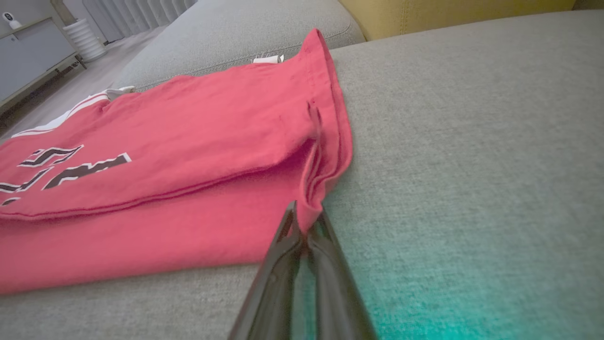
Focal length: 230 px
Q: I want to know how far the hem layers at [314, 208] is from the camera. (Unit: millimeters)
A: Approximately 91 mm.
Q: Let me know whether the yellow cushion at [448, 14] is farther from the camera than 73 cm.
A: No.
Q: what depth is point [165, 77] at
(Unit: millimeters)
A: Approximately 436 mm.
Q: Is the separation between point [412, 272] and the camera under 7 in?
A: Yes.
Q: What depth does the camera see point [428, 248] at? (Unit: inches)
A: Approximately 3.4 in.
